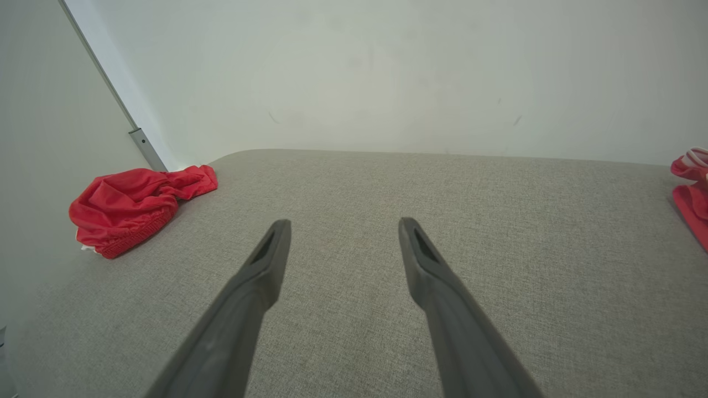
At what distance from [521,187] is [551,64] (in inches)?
9.64

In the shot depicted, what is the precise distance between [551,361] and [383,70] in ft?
1.609

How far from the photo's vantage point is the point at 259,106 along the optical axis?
69.2cm

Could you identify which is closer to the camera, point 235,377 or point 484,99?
point 235,377

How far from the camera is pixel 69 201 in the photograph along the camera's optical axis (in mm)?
749

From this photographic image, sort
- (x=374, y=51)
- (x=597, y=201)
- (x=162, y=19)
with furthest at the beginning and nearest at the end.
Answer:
(x=162, y=19) > (x=374, y=51) > (x=597, y=201)

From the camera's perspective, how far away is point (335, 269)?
23.1cm

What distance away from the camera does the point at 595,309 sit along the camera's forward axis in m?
0.163

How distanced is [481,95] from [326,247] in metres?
0.383

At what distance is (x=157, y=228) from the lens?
13.62 inches

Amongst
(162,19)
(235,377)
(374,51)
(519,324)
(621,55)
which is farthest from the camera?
(162,19)

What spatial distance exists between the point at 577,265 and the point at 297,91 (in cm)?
58.8

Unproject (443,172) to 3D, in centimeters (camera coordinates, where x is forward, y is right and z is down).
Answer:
(33.6, 11.1, -3.1)

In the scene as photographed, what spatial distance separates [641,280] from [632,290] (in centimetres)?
1.2

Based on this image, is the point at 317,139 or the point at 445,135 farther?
the point at 317,139

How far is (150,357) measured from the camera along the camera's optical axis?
212 millimetres

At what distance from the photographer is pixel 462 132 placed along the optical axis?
502 mm

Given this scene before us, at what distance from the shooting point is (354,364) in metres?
0.170

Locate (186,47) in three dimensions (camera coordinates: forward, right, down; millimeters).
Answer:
(692, -438, -393)

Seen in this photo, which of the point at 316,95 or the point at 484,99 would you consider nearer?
the point at 484,99

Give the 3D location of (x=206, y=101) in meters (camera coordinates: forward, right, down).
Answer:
(0.766, -0.420, -0.273)

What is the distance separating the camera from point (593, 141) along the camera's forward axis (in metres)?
0.416

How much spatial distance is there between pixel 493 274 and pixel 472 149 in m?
0.366
